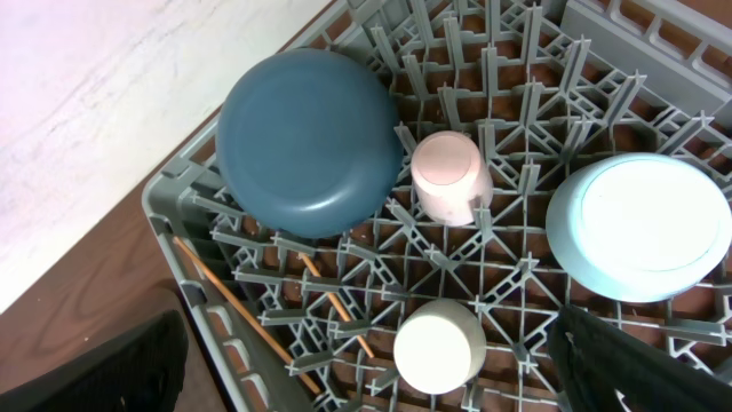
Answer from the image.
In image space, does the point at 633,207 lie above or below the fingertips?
In the photo, the point at 633,207 is above the fingertips.

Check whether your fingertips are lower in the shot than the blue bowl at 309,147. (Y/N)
Y.

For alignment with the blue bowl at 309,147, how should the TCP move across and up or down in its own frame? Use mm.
You'd move 52 millimetres left and 25 millimetres down.

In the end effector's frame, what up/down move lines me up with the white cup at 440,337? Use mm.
Move the gripper 131 millimetres down.

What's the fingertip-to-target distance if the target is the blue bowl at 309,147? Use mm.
approx 276 millimetres

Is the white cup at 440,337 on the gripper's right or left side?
Pretty sure it's right.

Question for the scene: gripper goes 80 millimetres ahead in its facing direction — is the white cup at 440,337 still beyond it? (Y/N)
Y

